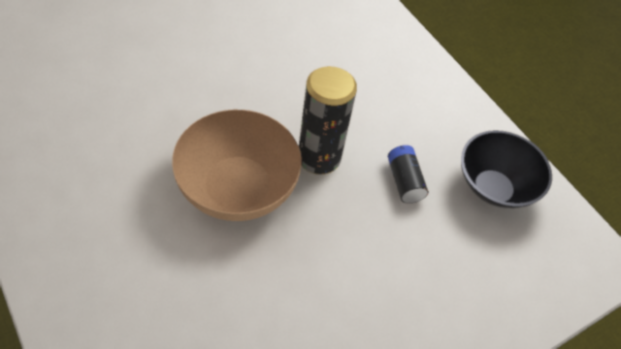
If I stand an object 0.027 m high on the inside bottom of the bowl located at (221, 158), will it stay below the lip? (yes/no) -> yes
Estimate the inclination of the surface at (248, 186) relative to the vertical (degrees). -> 90
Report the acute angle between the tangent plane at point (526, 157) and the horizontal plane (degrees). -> 60
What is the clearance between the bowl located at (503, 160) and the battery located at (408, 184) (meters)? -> 0.043
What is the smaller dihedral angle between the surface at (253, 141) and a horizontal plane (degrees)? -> 43
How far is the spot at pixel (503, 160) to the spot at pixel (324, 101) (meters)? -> 0.259
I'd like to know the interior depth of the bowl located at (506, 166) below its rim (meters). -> 0.042
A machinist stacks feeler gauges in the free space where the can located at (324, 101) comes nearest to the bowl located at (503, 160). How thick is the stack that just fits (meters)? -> 0.133
